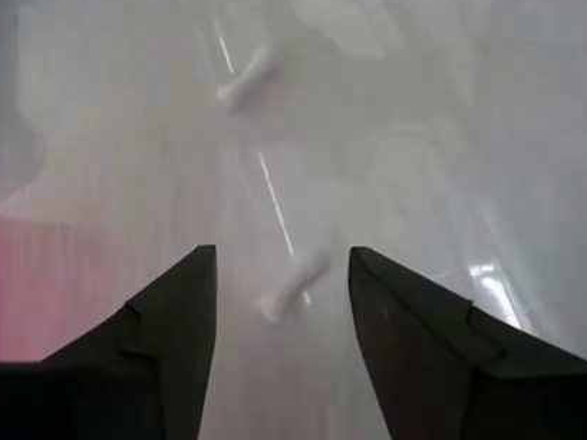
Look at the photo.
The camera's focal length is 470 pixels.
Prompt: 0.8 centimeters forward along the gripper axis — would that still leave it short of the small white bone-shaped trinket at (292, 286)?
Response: yes

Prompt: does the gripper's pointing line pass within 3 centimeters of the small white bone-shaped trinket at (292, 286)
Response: yes

